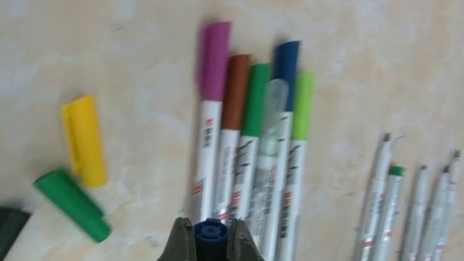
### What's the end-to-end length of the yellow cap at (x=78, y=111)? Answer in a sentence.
The estimate for the length of the yellow cap at (x=78, y=111) is 3.9 centimeters.

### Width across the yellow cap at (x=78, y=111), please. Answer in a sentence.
The yellow cap at (x=78, y=111) is roughly 1.5 centimeters across.

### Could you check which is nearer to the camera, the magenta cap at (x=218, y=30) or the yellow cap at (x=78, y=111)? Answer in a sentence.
For the magenta cap at (x=218, y=30) versus the yellow cap at (x=78, y=111), closer to the camera is the yellow cap.

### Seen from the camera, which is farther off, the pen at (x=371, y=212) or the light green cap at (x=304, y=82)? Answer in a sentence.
Of the two, the pen at (x=371, y=212) and the light green cap at (x=304, y=82), the farther is the pen.

